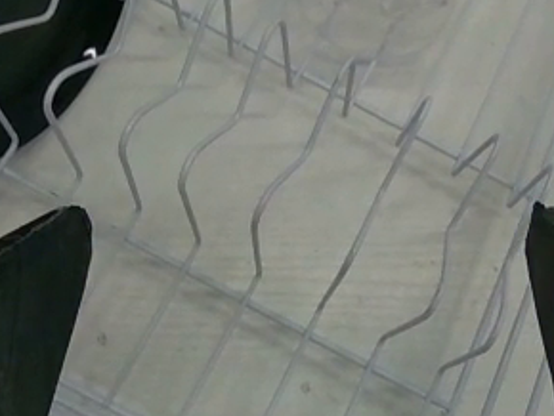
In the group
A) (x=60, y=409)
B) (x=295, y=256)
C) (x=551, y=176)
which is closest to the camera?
(x=60, y=409)

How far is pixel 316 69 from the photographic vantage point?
0.386 metres

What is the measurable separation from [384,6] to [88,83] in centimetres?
14.8

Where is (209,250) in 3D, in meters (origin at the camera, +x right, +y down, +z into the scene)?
(-0.031, 0.019, 0.355)

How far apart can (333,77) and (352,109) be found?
2.0cm

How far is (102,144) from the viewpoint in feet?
1.181

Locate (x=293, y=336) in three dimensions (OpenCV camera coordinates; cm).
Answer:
(0.8, 5.9, 35.1)

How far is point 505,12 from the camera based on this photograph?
41.3cm

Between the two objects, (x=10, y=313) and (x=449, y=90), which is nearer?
(x=10, y=313)

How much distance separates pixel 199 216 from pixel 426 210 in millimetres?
114

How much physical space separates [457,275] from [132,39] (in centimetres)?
20.1

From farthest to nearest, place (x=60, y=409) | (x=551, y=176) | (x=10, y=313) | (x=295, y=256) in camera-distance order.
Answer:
1. (x=551, y=176)
2. (x=295, y=256)
3. (x=60, y=409)
4. (x=10, y=313)

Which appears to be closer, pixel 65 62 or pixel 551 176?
pixel 65 62

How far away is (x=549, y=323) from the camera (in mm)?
137

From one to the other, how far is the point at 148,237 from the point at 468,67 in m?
0.194

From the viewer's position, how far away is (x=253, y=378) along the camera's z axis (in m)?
0.343

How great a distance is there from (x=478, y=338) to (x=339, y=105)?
136 millimetres

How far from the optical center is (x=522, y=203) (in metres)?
0.385

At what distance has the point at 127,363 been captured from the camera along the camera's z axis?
337 millimetres

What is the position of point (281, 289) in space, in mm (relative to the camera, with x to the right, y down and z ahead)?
(3, 37, 355)

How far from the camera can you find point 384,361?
354 millimetres

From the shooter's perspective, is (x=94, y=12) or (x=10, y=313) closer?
(x=10, y=313)

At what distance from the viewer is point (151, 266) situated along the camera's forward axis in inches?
13.75
